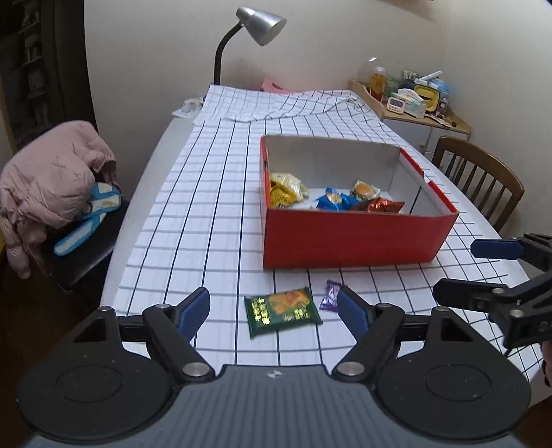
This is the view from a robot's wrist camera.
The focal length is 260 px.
[request] Which object has the greater depth, the spot at (374,341) or the spot at (464,411)?
[a] the spot at (374,341)
[b] the spot at (464,411)
[reply] [a]
[request] Is the spot at (178,184) further back in the scene than the spot at (117,252)?
[a] No
[b] Yes
[reply] [b]
[request] In this picture, how far from the camera is the spot at (393,299)?
[a] 149 mm
[b] 1588 mm
[c] 328 mm
[d] 722 mm
[reply] [c]
[request] The spot at (248,350) is how far from the camera?
[a] 164 mm
[b] 434 mm
[c] 266 mm
[d] 707 mm
[reply] [c]
[request] what depth is the spot at (436,256) at
[a] 223 mm
[b] 395 mm
[reply] [b]
[request] What's the length of the vector from the spot at (117,252) to the spot at (436,256)?
[a] 300 mm
[b] 527 mm
[reply] [b]
